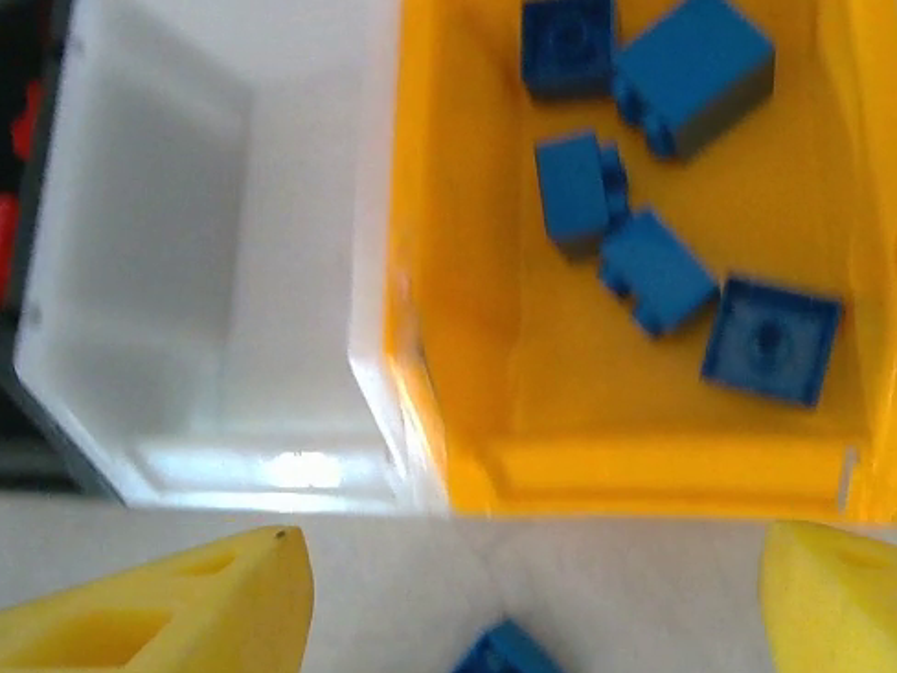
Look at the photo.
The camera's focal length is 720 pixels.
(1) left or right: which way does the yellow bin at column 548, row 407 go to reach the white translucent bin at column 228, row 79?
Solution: left
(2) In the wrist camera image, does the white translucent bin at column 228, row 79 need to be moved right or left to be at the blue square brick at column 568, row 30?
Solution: right
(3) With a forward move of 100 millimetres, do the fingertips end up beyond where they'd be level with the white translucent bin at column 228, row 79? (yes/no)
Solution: no
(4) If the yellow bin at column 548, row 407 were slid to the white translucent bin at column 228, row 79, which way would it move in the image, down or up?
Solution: up
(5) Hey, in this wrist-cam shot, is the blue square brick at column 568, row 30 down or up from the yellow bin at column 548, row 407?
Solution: up
